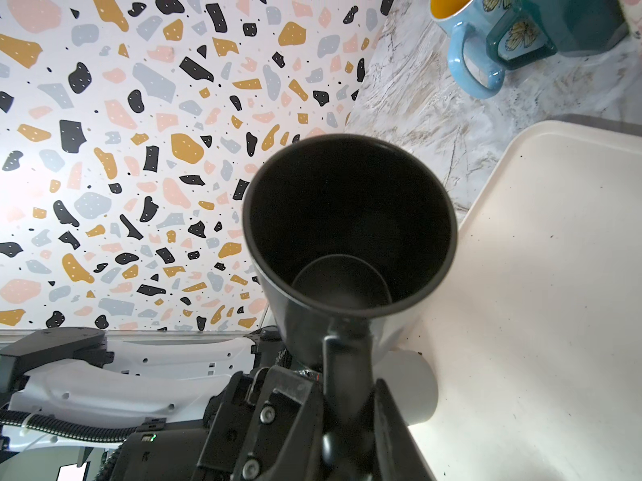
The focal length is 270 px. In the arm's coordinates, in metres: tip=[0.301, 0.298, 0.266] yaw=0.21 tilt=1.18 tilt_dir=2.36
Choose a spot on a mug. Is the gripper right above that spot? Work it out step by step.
Mug: pixel (466, 19)
Where the gripper would land: (577, 376)
Offset right in the picture: about 0.028 m (measured in the arm's xy plane; from this camera angle, the point appears left of the landing spot)
Offset up in the picture: about 0.300 m
Picture right, in the arm's axes = (cos(yaw), sin(yaw)) = (cos(0.21), sin(0.21)) = (0.978, 0.208)
Picture up, in the arm's axes = (-sin(yaw), cos(yaw)) = (-0.208, 0.978)
Move = offset right * picture right + offset up * picture up = 0.028 * (0.978, 0.208) + 0.300 * (-0.208, 0.978) = (-0.035, 0.299) m
Goal = tip + move = (0.301, 0.298) + (-0.035, 0.299) = (0.266, 0.597) m
Length of the move = sqrt((-0.035)^2 + 0.299^2) = 0.301 m
Lined up (within 0.02 m)? 0.301 >= 0.02, so no
